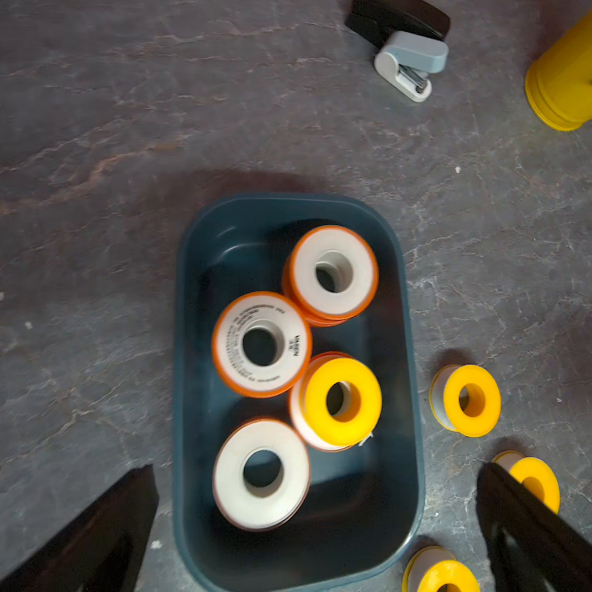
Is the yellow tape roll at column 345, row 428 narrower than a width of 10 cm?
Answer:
Yes
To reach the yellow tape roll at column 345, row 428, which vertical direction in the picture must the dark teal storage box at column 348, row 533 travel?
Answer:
Up
